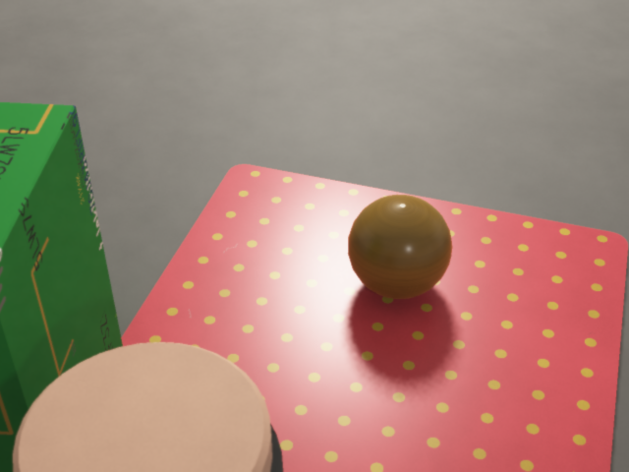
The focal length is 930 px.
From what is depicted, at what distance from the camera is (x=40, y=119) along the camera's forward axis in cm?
36.7

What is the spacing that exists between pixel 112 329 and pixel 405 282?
0.493 ft

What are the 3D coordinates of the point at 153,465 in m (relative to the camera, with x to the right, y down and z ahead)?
(-0.046, 0.066, 0.266)

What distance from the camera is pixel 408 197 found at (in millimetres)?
495

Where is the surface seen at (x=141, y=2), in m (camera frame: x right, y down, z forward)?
(-0.148, -0.200, 0.794)

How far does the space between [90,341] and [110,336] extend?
0.102ft

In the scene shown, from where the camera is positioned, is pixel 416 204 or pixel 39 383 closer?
pixel 39 383

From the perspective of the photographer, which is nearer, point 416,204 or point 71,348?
point 71,348

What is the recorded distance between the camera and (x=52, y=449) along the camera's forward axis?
0.887ft

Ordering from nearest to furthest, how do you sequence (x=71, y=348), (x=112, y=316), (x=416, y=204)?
(x=71, y=348) < (x=112, y=316) < (x=416, y=204)

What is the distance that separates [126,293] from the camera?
52.1cm

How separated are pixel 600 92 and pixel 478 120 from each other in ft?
0.333

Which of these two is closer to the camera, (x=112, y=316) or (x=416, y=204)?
(x=112, y=316)

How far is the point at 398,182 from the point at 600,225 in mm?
128

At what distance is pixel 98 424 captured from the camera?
27.7 centimetres

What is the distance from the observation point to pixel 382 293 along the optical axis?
495mm

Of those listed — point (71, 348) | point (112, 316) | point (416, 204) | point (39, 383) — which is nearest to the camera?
point (39, 383)

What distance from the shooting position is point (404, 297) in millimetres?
496

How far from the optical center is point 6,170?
341 millimetres

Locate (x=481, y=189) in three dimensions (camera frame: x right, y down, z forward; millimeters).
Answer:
(107, -30, 594)

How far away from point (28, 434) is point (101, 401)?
23mm

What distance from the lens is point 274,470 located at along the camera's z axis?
0.937ft

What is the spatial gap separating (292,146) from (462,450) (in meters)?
0.267
